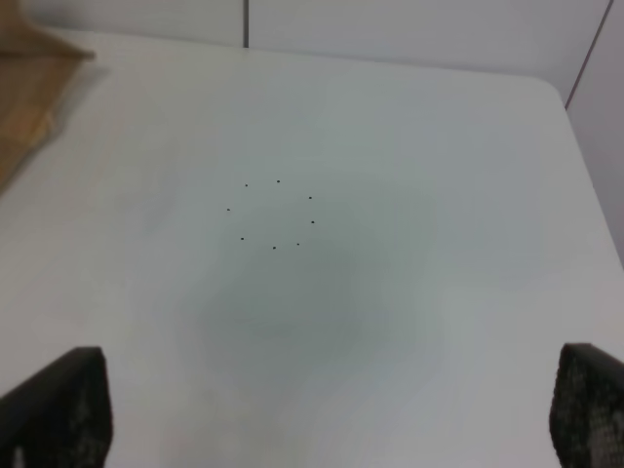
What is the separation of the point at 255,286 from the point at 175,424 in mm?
125

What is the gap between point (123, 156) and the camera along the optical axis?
0.567 m

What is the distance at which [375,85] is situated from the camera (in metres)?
0.680

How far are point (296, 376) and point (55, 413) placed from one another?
0.340 metres

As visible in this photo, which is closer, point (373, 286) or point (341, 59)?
point (373, 286)

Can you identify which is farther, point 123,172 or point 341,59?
point 341,59

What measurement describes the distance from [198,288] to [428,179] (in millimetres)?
247

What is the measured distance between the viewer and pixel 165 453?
0.382 m

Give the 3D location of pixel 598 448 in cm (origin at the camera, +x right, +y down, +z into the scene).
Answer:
(4.8, 3.7, 10.2)

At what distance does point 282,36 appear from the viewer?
716 millimetres

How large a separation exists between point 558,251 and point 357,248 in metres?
0.177

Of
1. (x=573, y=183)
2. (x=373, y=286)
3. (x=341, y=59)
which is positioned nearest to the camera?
(x=373, y=286)

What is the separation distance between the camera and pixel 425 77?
700 millimetres

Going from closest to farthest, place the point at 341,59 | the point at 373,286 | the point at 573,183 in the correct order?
the point at 373,286 → the point at 573,183 → the point at 341,59

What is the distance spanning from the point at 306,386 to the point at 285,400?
0.018 meters

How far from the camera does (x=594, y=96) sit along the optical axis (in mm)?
732

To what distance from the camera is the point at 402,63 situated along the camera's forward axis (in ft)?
2.388

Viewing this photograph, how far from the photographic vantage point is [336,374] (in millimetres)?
427

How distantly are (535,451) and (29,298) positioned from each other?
0.379 m

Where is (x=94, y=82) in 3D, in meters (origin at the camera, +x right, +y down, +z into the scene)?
(-0.236, -0.164, 0.643)

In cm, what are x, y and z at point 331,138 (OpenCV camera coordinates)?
(1.7, -9.8, 60.7)

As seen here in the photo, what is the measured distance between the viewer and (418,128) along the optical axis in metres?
0.631

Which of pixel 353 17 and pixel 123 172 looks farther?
pixel 353 17
